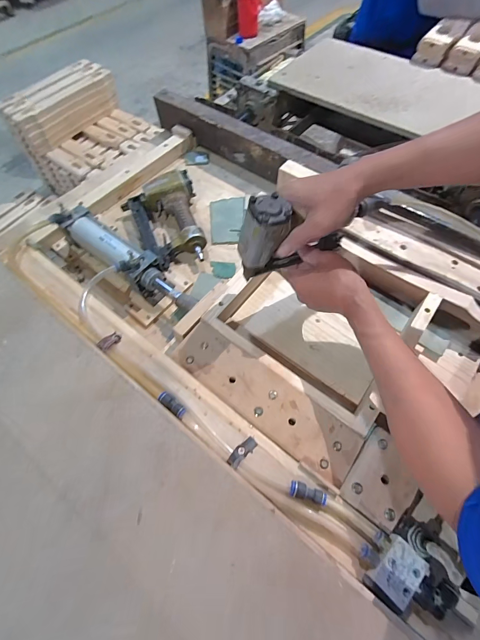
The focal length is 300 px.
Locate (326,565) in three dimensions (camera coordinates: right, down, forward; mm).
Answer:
(76, 216, 267)

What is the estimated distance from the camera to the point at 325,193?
0.353 metres

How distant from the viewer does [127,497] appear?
0.960 feet

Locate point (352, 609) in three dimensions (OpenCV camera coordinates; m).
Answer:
(0.092, 0.238, 0.249)

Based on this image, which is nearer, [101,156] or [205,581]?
[205,581]

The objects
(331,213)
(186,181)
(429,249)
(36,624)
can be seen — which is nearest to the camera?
(36,624)

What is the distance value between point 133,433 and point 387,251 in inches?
19.49

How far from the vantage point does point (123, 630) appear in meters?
0.245

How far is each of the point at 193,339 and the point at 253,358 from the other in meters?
0.096

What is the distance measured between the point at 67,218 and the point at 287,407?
1.698 feet

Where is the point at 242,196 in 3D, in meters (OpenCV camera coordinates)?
(0.007, -0.288, 0.708)

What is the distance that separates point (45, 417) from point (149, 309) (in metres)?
0.270

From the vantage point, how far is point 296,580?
0.260m

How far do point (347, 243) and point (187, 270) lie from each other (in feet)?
1.014

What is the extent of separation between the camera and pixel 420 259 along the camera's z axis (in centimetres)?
52.8

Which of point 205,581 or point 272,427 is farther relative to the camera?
point 272,427

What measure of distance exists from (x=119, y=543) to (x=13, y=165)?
239.0 cm

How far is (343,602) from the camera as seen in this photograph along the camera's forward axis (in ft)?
0.826

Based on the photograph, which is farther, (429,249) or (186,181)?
(186,181)

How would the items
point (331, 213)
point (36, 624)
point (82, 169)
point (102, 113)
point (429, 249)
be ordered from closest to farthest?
point (36, 624) < point (331, 213) < point (429, 249) < point (82, 169) < point (102, 113)

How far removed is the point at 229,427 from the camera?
0.389 m

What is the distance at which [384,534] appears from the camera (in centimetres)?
32.3

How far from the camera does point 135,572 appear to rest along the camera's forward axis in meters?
0.266
